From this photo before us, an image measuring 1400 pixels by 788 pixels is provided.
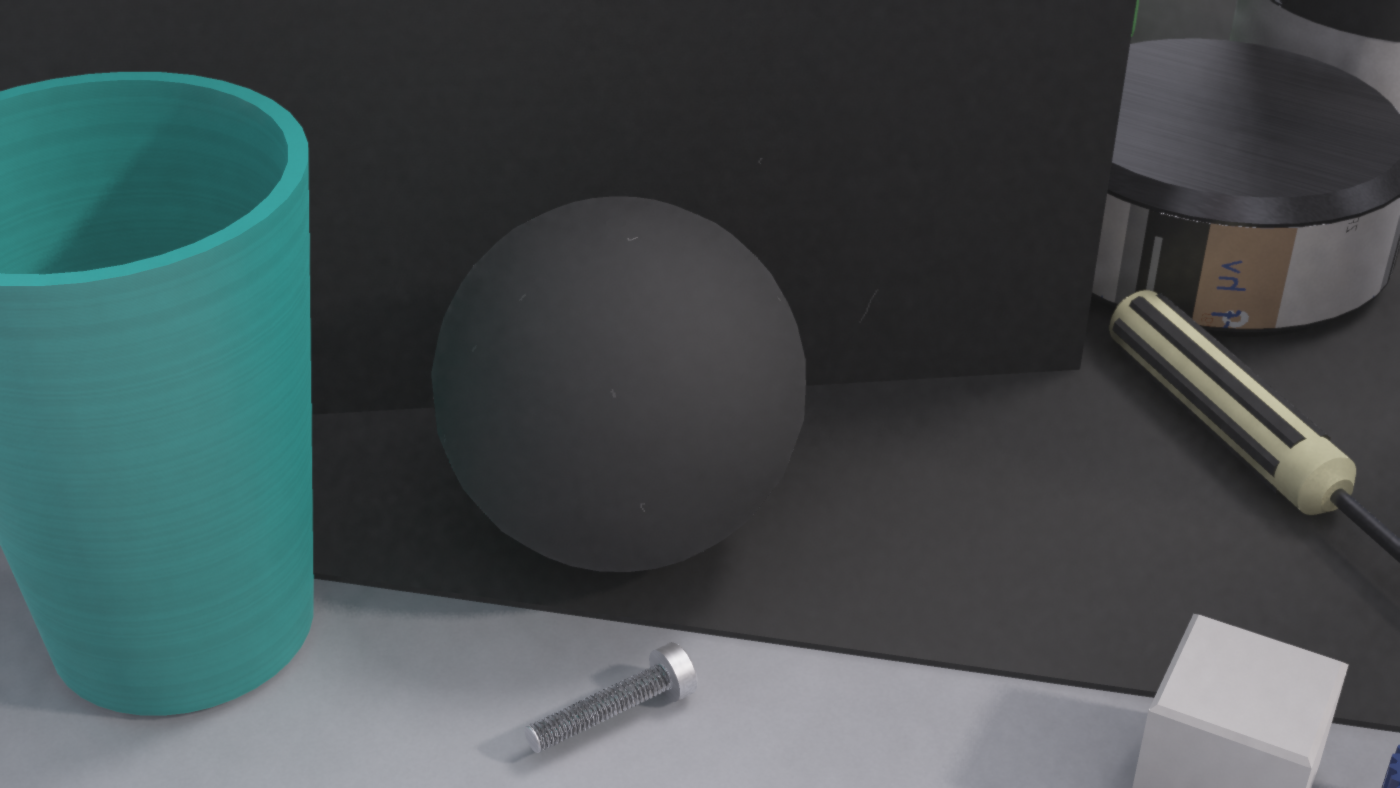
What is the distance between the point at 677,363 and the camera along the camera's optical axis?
0.299m

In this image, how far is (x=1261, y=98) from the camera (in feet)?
1.378

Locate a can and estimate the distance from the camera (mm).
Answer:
(1249, 188), 386 mm

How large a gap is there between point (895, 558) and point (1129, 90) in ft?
0.466

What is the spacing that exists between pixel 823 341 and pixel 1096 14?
0.086m

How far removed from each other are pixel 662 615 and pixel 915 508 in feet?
0.187

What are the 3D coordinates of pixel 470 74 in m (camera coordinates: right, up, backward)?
(-0.042, 0.059, -0.339)

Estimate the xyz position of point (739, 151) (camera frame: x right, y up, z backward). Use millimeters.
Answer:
(8, 46, -354)

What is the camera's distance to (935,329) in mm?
383

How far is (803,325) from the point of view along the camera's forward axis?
379 millimetres

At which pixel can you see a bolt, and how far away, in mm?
[619,697], 307 mm

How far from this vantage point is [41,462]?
27.1 centimetres

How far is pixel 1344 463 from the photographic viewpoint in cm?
34.7

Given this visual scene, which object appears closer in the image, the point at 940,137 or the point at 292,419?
the point at 292,419

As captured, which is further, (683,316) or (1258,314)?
(1258,314)

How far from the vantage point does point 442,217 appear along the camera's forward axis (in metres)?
0.355

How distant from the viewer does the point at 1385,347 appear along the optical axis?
401 mm

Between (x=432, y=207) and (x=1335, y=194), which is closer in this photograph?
(x=432, y=207)
